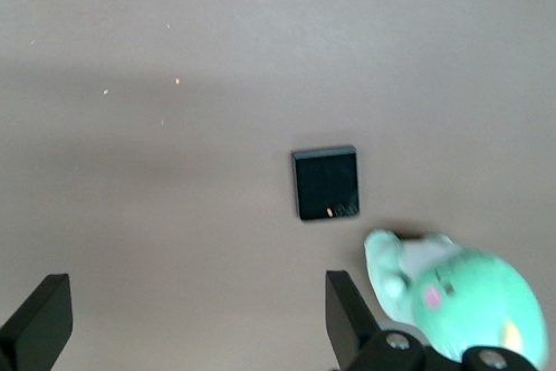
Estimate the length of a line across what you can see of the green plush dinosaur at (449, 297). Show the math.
True size ≈ 14.9 cm
Opposite edges: (374, 289), (540, 307)
Size in pixels = √((540 − 374)² + (307 − 289)²) = 167 px
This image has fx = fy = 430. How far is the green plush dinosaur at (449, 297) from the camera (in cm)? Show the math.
Depth = focal length × true size ÷ size in pixels = 430 × 14.9 ÷ 167 = 38.4 cm
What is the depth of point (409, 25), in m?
0.478
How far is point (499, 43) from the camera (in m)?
0.480
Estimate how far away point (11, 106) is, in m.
0.499
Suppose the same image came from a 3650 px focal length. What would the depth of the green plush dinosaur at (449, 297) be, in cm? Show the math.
Depth = focal length × true size ÷ size in pixels = 3650 × 14.9 ÷ 167 = 325.7 cm
